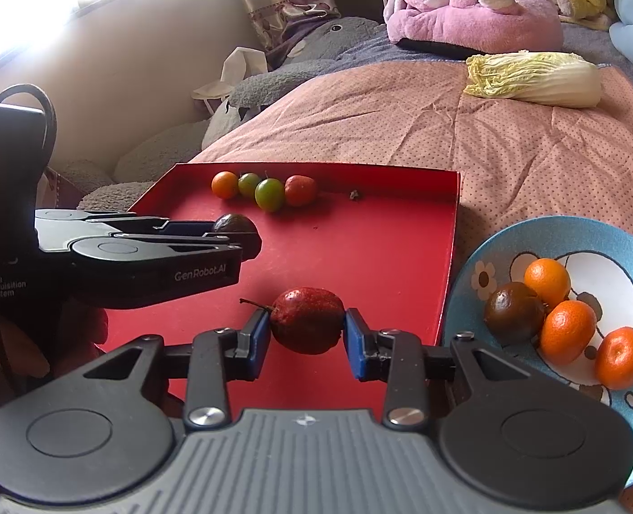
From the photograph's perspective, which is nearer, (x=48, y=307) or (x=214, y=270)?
(x=48, y=307)

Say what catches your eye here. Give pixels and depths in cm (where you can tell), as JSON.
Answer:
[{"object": "blue cartoon bowl", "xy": [479, 266], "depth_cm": 21.3}, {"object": "stem", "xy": [254, 304]}]

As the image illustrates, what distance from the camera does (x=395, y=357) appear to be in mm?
85

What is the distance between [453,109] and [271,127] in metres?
0.255

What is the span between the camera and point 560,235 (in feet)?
0.693

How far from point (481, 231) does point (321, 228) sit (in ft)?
0.454

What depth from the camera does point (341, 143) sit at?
39.2 centimetres

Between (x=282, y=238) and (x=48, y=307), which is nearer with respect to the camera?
(x=48, y=307)

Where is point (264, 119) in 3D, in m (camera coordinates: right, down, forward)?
(-0.078, -0.207, 0.477)

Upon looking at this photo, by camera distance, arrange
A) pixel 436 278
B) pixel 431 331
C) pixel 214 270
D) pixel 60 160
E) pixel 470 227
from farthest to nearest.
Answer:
pixel 60 160, pixel 470 227, pixel 436 278, pixel 431 331, pixel 214 270

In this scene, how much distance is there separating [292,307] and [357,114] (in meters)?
0.365

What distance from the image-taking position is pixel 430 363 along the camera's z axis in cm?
8.9

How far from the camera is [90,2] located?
0.752m

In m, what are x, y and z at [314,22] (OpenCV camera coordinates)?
(0.000, -0.987, 1.177)

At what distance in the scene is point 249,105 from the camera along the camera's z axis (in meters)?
0.865

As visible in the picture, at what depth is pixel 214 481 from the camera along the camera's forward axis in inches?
1.61

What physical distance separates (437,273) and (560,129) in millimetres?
277

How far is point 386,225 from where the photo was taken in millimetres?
282
